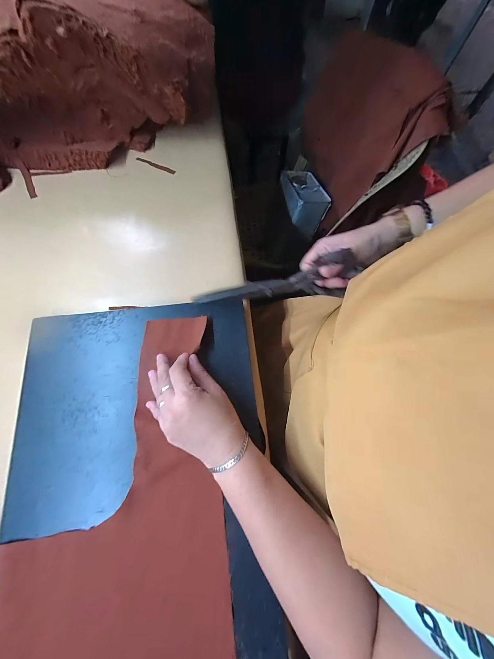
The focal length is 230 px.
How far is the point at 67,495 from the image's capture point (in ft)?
0.885

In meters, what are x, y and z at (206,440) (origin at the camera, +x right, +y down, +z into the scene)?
(-0.042, 0.116, 0.245)

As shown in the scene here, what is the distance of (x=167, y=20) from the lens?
37.0cm

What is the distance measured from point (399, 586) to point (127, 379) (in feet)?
1.032

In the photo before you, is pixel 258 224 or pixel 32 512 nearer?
pixel 32 512

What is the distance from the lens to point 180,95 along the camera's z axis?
1.232 ft

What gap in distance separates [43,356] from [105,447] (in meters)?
0.148

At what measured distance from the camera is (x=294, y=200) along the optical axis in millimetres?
683

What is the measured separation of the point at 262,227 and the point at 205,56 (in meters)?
0.708

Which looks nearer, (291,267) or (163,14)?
(163,14)

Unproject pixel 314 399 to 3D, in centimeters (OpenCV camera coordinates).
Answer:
(7.9, 8.3, 27.6)

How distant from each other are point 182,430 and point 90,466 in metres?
0.137

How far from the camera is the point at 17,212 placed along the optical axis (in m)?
0.413

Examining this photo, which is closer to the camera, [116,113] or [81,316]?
[81,316]

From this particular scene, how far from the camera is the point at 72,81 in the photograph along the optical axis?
0.365 m

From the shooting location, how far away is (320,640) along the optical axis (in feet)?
0.621

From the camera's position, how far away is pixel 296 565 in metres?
0.213

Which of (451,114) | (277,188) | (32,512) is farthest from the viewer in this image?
(277,188)

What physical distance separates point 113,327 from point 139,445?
163 mm

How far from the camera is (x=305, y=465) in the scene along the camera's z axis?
287mm

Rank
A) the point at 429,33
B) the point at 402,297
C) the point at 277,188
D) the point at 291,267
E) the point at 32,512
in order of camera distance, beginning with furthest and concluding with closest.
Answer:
1. the point at 429,33
2. the point at 277,188
3. the point at 291,267
4. the point at 32,512
5. the point at 402,297

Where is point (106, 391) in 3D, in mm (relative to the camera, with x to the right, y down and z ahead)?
(-184, 81, 307)

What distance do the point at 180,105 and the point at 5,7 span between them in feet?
0.725
